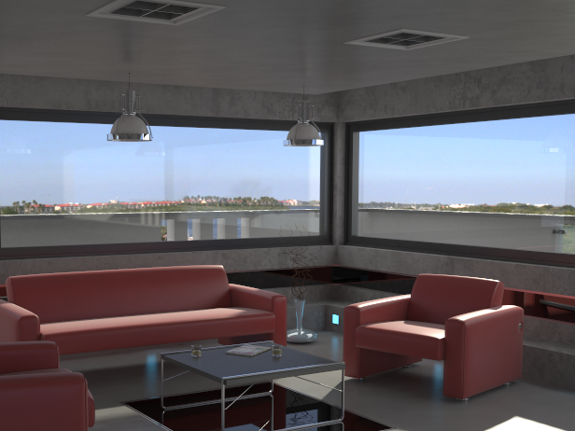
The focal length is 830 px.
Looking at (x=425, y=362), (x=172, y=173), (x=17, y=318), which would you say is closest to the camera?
(x=17, y=318)

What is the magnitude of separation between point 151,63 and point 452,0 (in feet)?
9.20

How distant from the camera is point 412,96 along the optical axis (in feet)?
29.9

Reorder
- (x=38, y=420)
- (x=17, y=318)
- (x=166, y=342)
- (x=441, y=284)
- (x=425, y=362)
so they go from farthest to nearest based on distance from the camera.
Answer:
1. (x=425, y=362)
2. (x=441, y=284)
3. (x=166, y=342)
4. (x=17, y=318)
5. (x=38, y=420)

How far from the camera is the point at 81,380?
4.40 meters

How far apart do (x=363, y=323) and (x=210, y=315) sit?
4.51 ft

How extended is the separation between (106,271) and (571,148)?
14.5 feet

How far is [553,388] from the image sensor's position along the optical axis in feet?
23.3

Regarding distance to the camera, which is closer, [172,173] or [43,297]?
[43,297]

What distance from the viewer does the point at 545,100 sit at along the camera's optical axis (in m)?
7.71

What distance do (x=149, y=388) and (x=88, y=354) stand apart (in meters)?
1.53

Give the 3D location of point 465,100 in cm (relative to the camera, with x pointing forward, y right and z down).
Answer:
(850, 176, -114)

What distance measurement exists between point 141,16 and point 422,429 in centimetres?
336

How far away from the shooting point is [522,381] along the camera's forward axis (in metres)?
7.34

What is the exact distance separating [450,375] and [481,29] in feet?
9.04

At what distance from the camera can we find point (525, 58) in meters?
6.37

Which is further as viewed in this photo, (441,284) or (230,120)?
(230,120)

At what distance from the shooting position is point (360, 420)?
237 inches

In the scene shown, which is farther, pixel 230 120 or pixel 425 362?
pixel 230 120

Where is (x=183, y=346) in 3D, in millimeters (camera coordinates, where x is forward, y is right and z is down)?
(8633, -1098, 1385)

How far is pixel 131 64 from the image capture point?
21.2ft

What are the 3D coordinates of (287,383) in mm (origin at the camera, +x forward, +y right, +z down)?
(7072, -4, 1449)

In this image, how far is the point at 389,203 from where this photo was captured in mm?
9718
